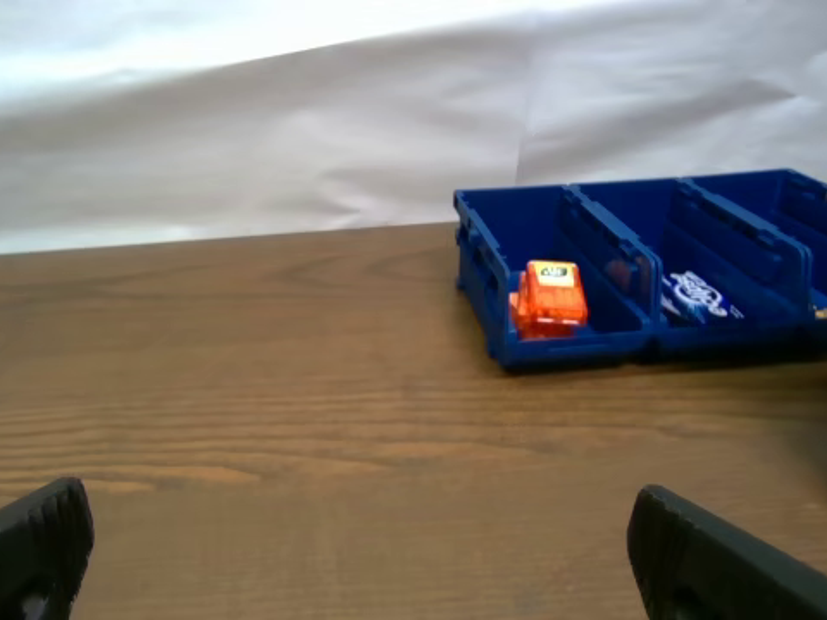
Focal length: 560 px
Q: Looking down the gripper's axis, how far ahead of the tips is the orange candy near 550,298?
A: about 11.6 inches
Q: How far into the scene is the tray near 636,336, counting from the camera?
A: about 14.4 inches
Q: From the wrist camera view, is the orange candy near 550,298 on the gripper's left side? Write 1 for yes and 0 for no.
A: 0
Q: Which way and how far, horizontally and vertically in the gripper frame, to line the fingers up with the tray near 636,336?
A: 6.8 inches to the right / 4.1 inches down
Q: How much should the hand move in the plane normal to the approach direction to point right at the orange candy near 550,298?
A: 4.9 inches to the right / 3.7 inches down
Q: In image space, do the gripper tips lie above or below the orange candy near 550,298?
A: below
